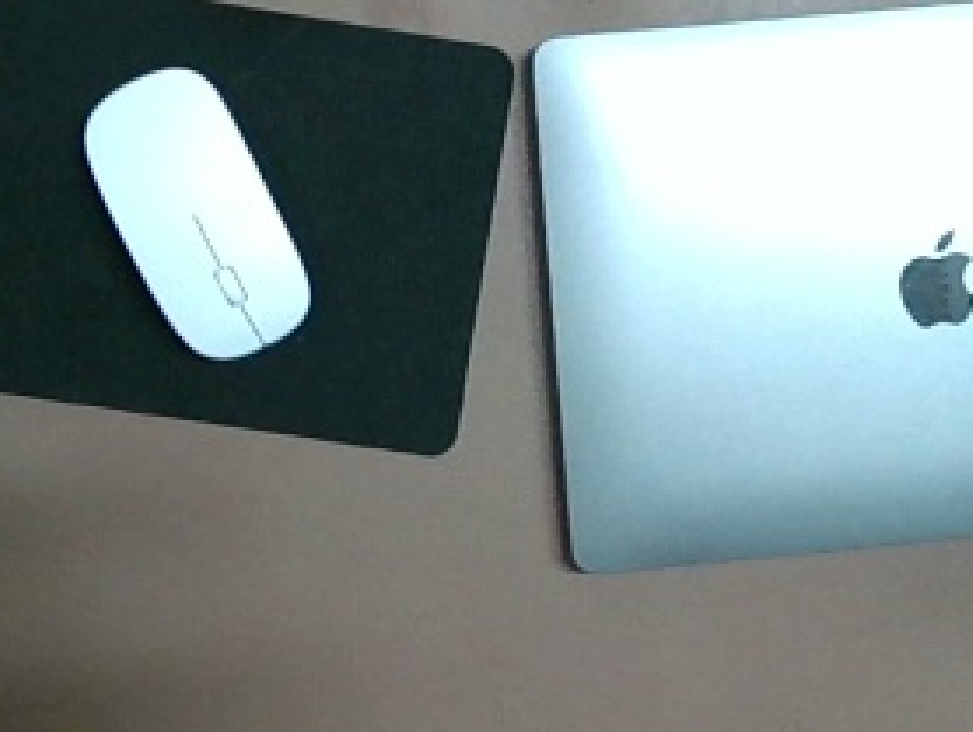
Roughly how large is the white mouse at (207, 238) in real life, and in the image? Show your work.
Actual size ≈ 11.1 cm
Edge pixels: (129, 81), (262, 347)
Size in the image = sqrt((262 - 129)^2 + (347 - 81)^2) = 297 px
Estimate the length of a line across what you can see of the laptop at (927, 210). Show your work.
Actual size ≈ 20.9 cm
Edge pixels: (911, 11), (955, 538)
Size in the image = sqrt((955 - 911)^2 + (538 - 11)^2) = 529 px
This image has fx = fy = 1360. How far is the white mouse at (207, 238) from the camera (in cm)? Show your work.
Depth = focal length * actual size / size in the image = 1360 * 11.1 / 297 = 50.8 cm
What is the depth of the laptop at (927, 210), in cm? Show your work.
Depth = focal length * actual size / size in the image = 1360 * 20.9 / 529 = 53.7 cm
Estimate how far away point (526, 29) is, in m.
0.522
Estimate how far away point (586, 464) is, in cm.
54.0
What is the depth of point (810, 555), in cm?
55.2
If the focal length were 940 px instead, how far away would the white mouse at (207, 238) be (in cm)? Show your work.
Depth = focal length * actual size / size in the image = 940 * 11.1 / 297 = 35.1 cm
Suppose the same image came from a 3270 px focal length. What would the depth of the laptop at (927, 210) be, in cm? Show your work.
Depth = focal length * actual size / size in the image = 3270 * 20.9 / 529 = 129.2 cm
